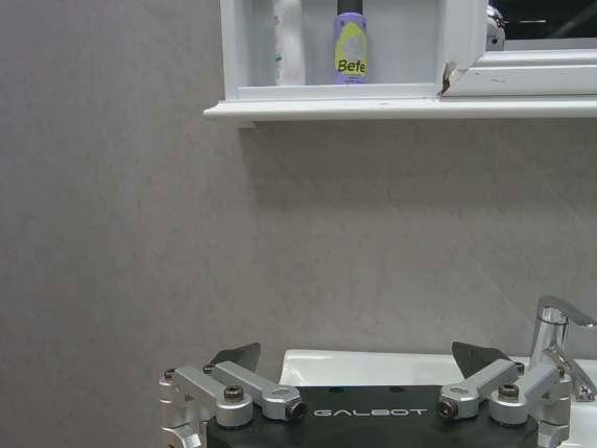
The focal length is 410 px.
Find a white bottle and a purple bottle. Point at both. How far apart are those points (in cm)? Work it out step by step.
White bottle: at (290, 65), depth ≈ 53.0 cm
Purple bottle: at (351, 51), depth ≈ 52.0 cm
Offset across the image ≈ 7.9 cm
Depth offset = 53.0 - 52.0 = 1.0 cm
Distance = √(offset across the image² + depth offset²) = √(7.9² + 1.0²) = 8.0 cm
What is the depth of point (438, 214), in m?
0.631
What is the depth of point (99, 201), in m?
0.686
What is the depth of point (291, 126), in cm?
62.6
